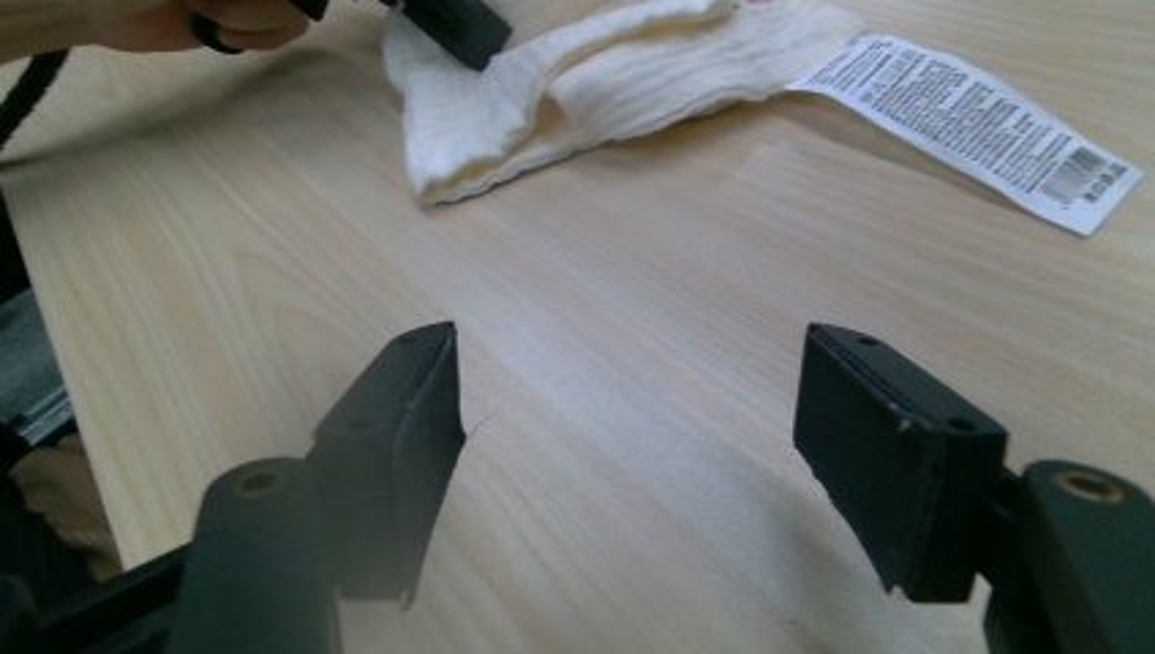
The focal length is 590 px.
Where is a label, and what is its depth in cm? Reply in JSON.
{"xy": [971, 123], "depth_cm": 17.3}
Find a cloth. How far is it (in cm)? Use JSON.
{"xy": [600, 72], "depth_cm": 19.5}
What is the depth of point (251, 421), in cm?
17.4
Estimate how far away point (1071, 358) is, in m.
0.129
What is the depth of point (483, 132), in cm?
21.4
